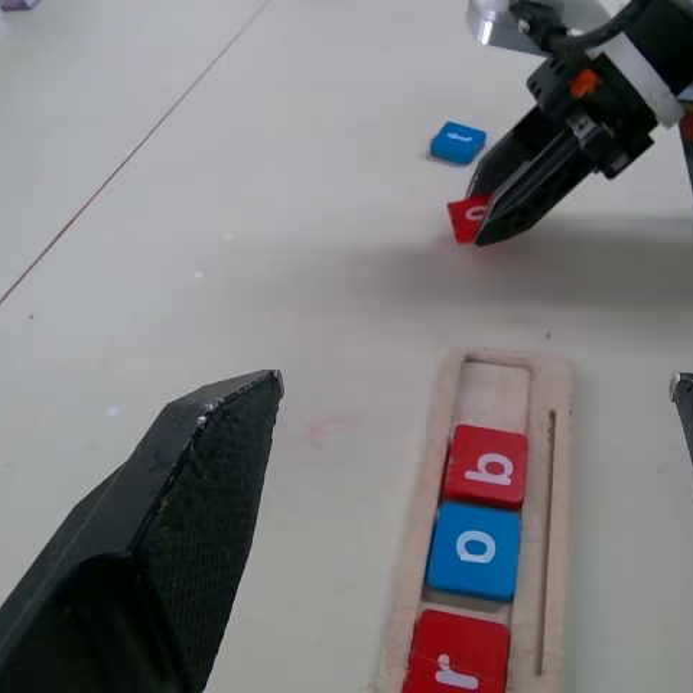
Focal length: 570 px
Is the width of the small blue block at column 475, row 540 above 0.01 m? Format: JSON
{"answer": true}
